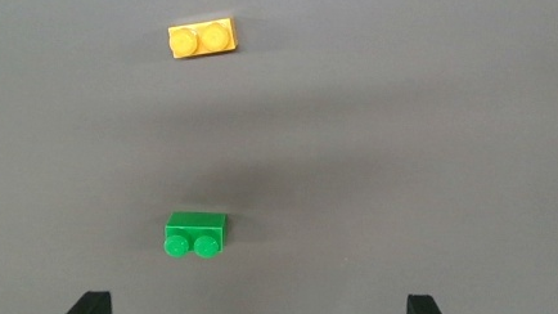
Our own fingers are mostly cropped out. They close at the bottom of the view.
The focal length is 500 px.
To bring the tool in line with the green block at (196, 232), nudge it left.
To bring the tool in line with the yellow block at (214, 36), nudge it left.
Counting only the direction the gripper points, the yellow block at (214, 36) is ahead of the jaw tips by 33.4 cm.
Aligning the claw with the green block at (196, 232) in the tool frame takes 9.5 cm left and 9.6 cm down.
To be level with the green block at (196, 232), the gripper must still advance 36.7 cm.
